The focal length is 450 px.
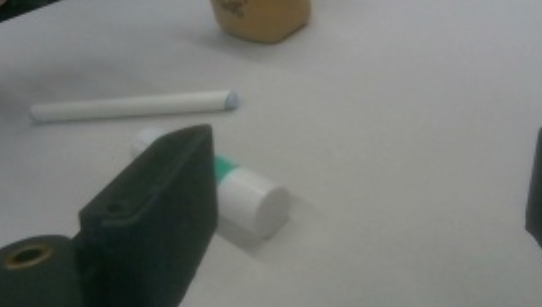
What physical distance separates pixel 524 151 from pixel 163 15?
353 millimetres

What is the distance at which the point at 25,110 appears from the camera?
34.9 cm

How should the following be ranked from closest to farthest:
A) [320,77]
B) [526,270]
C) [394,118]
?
[526,270] < [394,118] < [320,77]

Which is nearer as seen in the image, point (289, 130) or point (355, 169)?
point (355, 169)

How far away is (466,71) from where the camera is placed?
289 mm

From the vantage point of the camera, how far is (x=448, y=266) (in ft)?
0.607

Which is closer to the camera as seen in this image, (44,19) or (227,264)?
(227,264)

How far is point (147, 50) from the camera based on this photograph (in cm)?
39.4

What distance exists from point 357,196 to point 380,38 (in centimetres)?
17.0

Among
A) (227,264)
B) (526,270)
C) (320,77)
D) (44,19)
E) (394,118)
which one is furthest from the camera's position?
(44,19)

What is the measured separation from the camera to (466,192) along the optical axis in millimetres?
212

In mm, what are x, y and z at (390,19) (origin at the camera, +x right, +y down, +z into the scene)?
(101, -114, 364)

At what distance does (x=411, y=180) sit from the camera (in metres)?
0.225

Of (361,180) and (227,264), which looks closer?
(227,264)

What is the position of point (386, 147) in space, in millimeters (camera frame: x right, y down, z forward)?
(65, -3, 247)

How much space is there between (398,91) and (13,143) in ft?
0.839

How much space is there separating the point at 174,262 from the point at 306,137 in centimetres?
19.3

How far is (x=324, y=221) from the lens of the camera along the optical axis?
21.7cm

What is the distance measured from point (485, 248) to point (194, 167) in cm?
15.0

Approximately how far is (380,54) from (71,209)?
224 millimetres

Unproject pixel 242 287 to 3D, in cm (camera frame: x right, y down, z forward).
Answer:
(-1.1, 5.7, 19.9)

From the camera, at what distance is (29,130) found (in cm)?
32.7

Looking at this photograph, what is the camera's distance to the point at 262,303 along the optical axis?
192mm
